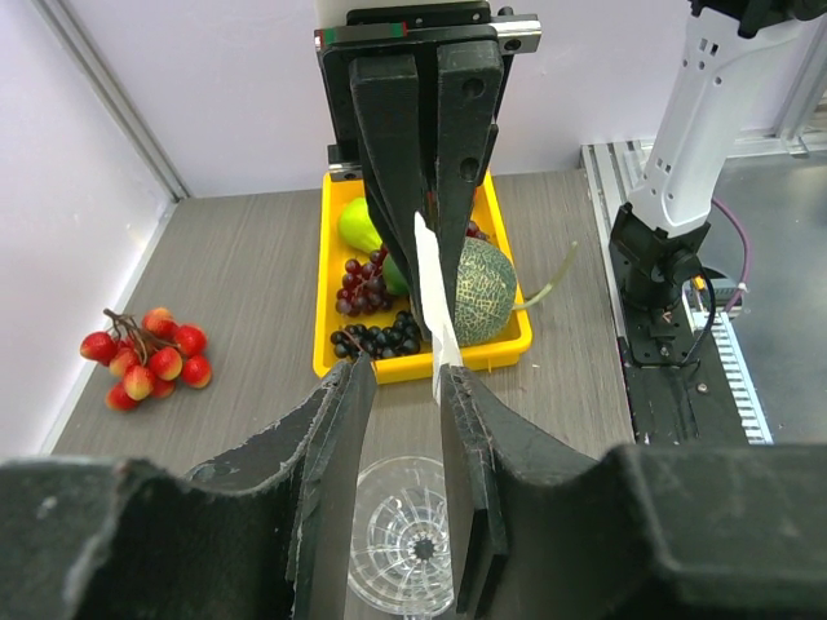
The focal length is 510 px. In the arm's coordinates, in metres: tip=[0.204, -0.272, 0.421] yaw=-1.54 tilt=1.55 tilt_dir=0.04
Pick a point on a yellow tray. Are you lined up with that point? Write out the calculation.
Yellow tray: at (504, 351)
Spot straight below the gripper: (493, 601)
Gap right in the image ≈ 0.038 m
Gap up in the image ≈ 0.230 m
Image right, in the arm's axes = (cos(yaw), sin(yaw)) = (cos(-1.54), sin(-1.54)) = (0.031, -1.000)
Image up, in the arm's axes = (-sin(yaw), cos(yaw)) = (1.000, 0.031)
Move = gap right · image right + gap up · image up = 0.038 · (0.031, -1.000) + 0.230 · (1.000, 0.031) = (0.231, -0.031) m
Target = tip + move = (0.204, -0.272) + (0.231, -0.031) = (0.435, -0.303) m
Length of the move = √(0.231² + (-0.031)²) = 0.233 m
Lined up (within 0.02 m)? 0.233 ≥ 0.02, so no
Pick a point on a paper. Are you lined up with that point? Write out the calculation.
Paper: at (432, 287)
Spot straight below the gripper: (493, 601)
Gap right in the image ≈ 0.005 m (measured parallel to the ground, though from here the point appears left of the landing spot)
Gap up in the image ≈ 0.060 m
Image right, in the arm's axes = (cos(yaw), sin(yaw)) = (cos(-1.54), sin(-1.54)) = (0.031, -1.000)
Image up, in the arm's axes = (-sin(yaw), cos(yaw)) = (1.000, 0.031)
Move = gap right · image right + gap up · image up = 0.005 · (0.031, -1.000) + 0.060 · (1.000, 0.031) = (0.060, -0.003) m
Target = tip + move = (0.204, -0.272) + (0.060, -0.003) = (0.264, -0.275) m
Length of the move = √(0.060² + (-0.003)²) = 0.060 m
Lined up (within 0.02 m)? 0.060 ≥ 0.02, so no
